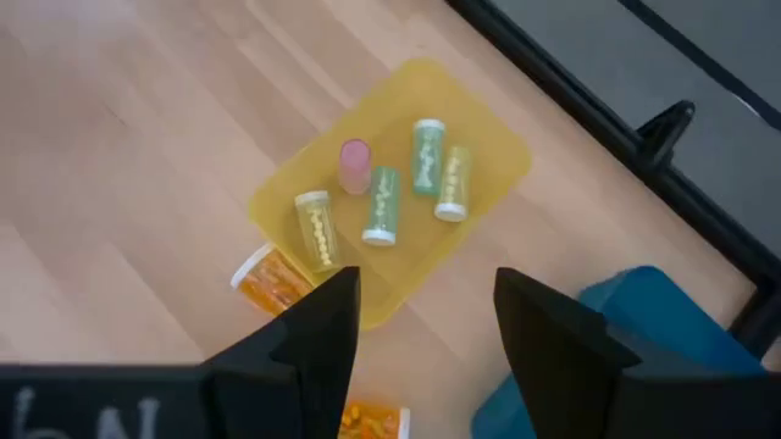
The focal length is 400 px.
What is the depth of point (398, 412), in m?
0.302
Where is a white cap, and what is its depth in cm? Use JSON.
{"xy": [448, 211], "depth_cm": 32.6}
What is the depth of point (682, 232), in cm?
36.7
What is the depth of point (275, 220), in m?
0.324
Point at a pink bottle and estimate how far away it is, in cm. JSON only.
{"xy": [356, 153], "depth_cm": 28.4}
